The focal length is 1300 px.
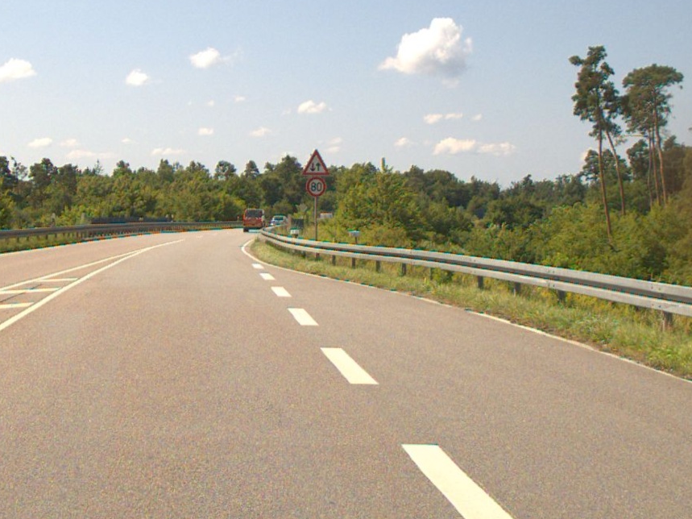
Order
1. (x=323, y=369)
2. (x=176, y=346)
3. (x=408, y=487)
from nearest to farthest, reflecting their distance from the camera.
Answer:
(x=408, y=487) → (x=323, y=369) → (x=176, y=346)

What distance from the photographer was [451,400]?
429 inches

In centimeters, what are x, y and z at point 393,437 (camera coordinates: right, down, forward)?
(32, 115, 901)

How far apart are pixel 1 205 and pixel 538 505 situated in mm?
63481

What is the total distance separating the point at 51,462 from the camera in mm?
7764

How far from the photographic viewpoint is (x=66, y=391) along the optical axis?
10870mm

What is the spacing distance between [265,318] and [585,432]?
9.46 metres

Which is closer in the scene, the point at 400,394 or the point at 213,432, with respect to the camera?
the point at 213,432

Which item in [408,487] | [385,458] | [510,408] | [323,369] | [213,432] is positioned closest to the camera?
[408,487]

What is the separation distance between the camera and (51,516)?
21.3 feet

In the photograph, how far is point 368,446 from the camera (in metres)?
8.57

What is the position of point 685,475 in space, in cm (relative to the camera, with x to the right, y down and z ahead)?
(201, 122, 802)

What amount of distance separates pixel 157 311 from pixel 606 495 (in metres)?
13.0

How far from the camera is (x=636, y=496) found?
7.40 meters

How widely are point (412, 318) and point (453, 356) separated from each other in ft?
16.4

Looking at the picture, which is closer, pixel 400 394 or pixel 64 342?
pixel 400 394

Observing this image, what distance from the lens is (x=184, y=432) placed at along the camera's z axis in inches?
352

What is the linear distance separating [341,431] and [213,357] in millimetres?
4604

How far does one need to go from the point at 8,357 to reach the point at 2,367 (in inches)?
39.7

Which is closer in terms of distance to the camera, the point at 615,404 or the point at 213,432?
the point at 213,432

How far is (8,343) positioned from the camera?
47.6 feet

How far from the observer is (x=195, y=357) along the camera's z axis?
535 inches

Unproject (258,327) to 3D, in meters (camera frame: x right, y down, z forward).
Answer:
(-1.15, 0.85, 17.16)
